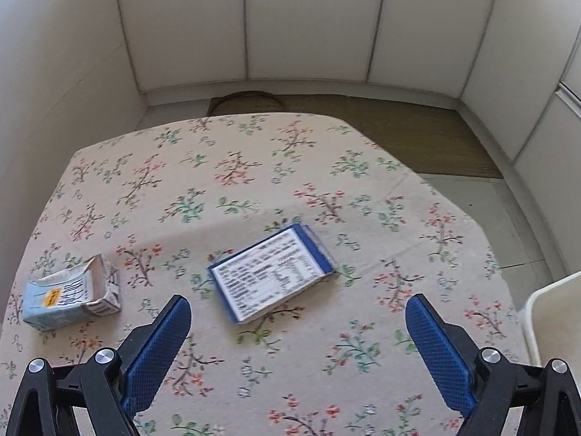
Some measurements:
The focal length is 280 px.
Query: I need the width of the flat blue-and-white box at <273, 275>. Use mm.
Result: Best guess: 57 mm.
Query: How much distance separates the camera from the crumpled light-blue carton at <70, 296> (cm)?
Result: Around 18.9 cm.
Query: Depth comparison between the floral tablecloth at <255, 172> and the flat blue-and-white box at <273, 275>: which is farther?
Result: The floral tablecloth lies farther out.
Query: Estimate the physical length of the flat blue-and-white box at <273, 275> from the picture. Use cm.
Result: close to 9.8 cm
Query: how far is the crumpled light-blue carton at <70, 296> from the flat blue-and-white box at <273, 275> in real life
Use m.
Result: Roughly 0.200 m.
